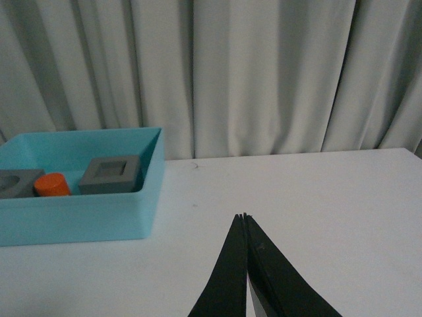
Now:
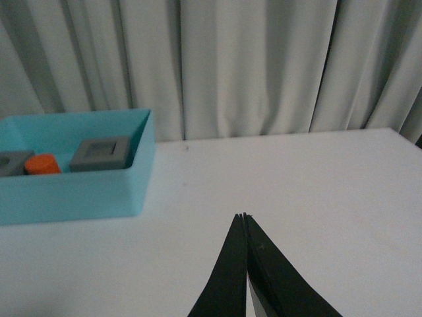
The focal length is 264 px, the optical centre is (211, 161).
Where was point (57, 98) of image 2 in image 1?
[68, 115]
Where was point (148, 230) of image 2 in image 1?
[156, 254]
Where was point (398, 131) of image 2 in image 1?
[413, 152]
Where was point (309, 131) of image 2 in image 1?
[321, 151]
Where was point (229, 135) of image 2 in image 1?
[240, 154]
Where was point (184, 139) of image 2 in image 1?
[194, 157]
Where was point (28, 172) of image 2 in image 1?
[37, 193]
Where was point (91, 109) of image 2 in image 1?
[102, 126]
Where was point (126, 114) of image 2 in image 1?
[137, 132]
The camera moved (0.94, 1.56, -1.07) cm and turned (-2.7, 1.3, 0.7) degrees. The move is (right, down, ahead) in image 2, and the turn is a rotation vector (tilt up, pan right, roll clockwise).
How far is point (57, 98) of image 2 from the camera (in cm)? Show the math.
Same point in image 1: (68, 115)
Lens distortion: small
With the camera's turn undone = (68, 115) rotated by (2.7, -1.3, -0.7) degrees = (58, 103)
Disparity in y = 103 - 98 = 5 px, too small to triangulate
Depth by eye ≈ 58.8 cm
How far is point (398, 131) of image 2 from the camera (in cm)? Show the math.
Same point in image 1: (413, 152)
Lens distortion: small
With the camera's turn undone = (413, 152) rotated by (2.7, -1.3, -0.7) degrees = (404, 137)
Disparity in x = 404 - 398 = 6 px, too small to triangulate
Depth by eye ≈ 69.6 cm
